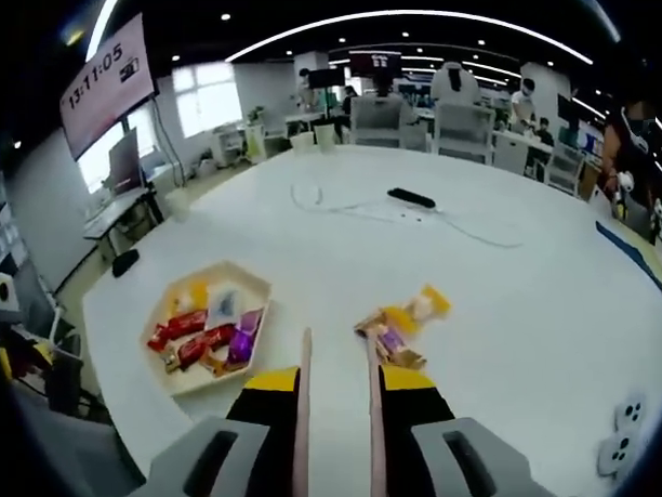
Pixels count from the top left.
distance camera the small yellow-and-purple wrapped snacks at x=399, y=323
~237mm
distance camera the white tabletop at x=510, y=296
~251mm
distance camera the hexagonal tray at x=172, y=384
~193mm
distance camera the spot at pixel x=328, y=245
~388mm
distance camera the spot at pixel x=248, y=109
~4457mm
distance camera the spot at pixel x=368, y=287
~303mm
